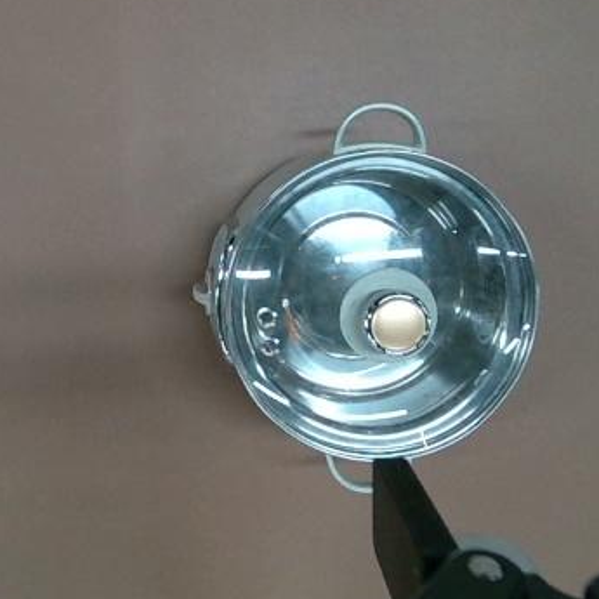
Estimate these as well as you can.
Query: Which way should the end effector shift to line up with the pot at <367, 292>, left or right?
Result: right
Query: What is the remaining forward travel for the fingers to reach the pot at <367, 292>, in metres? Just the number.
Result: 0.302
